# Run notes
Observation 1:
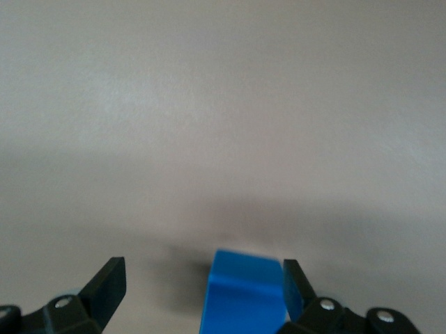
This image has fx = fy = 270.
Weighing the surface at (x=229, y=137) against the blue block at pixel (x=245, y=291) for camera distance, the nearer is the blue block at pixel (x=245, y=291).
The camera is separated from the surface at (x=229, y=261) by 19.0 cm.
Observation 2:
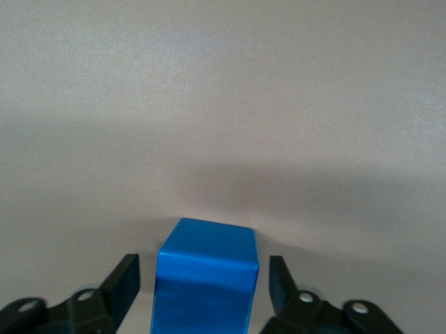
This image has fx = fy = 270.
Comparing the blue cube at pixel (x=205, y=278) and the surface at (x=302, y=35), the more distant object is the surface at (x=302, y=35).
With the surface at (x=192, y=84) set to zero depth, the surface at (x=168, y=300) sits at -2.9 cm.
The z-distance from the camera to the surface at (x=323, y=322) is 10.1 cm.
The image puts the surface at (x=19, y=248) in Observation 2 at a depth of 18.6 cm.
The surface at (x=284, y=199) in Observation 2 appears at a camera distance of 17.2 cm.
